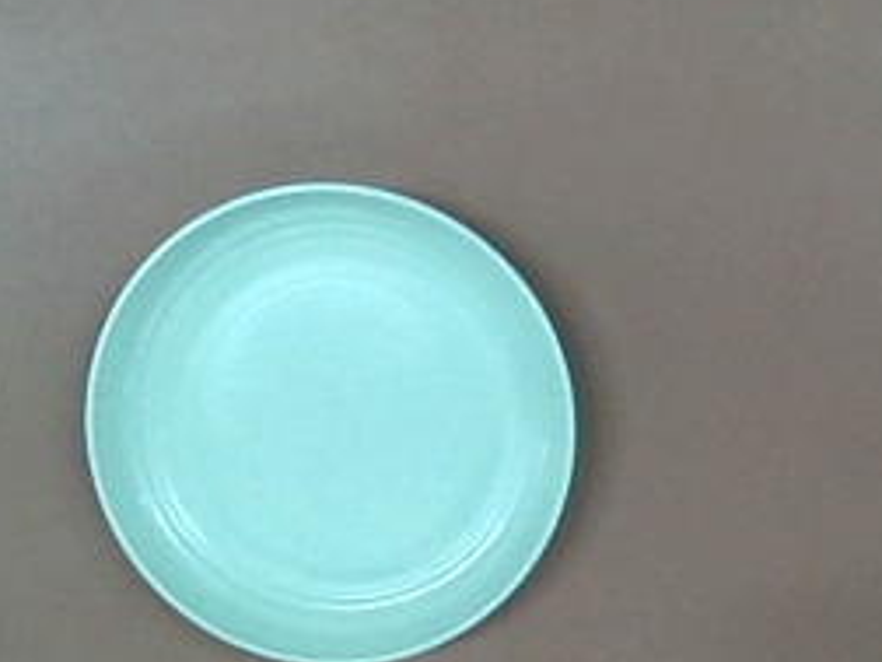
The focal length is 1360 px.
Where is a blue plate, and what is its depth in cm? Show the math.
Position in the image: (327, 408)
Edge pixels: (89, 425), (575, 425)
Span in pixels = 575 - 89 = 486 px
Real span ≈ 19.8 cm
Distance = focal length * real span / span in pixels = 1360 * 19.8 / 486 = 55.4 cm
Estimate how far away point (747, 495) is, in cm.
57.2
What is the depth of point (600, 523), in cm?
57.5
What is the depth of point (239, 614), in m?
0.569
